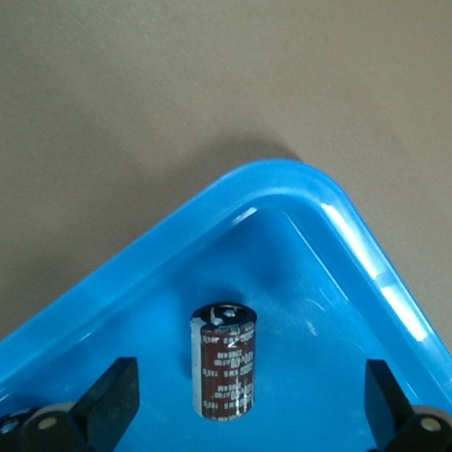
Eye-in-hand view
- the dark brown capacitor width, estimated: 0.03 m
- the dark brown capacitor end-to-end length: 0.05 m
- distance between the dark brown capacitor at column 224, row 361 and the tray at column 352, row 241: 0.08 m
